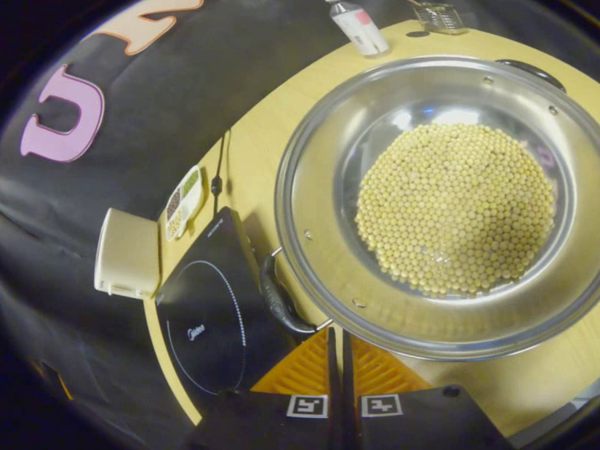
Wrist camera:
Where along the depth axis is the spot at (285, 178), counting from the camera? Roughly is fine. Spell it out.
eight inches
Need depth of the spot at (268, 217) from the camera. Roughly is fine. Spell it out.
twelve inches
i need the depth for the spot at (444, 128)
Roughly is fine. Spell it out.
seven inches
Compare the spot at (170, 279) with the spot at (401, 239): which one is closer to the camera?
the spot at (401, 239)
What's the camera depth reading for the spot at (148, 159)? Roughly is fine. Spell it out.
seventeen inches
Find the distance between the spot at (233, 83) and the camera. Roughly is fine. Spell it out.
sixteen inches
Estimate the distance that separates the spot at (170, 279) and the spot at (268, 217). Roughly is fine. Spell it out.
eight inches
